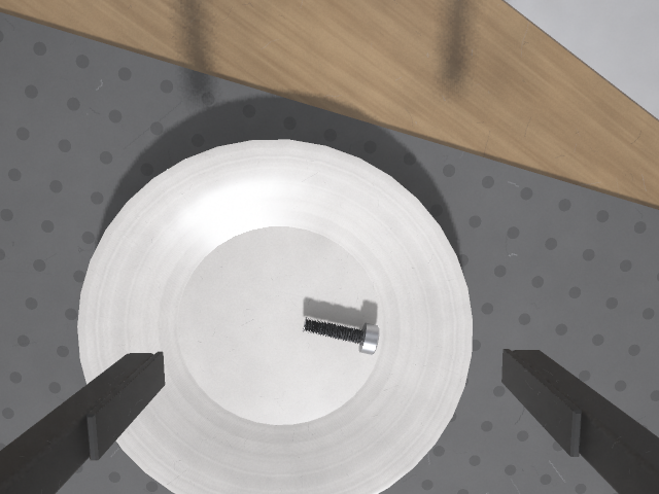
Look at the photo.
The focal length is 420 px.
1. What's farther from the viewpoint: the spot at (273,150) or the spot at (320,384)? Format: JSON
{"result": "spot at (320,384)"}
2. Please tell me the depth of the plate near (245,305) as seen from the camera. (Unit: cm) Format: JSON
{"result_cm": 22.0}
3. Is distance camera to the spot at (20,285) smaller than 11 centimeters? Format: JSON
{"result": false}
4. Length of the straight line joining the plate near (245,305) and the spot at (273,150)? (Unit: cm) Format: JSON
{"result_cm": 8.1}
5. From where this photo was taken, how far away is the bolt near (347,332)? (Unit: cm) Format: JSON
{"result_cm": 21.2}
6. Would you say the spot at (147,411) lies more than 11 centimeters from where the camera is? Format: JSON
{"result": true}
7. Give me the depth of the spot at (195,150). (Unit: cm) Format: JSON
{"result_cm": 21.4}
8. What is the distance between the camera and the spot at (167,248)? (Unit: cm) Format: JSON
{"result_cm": 20.9}
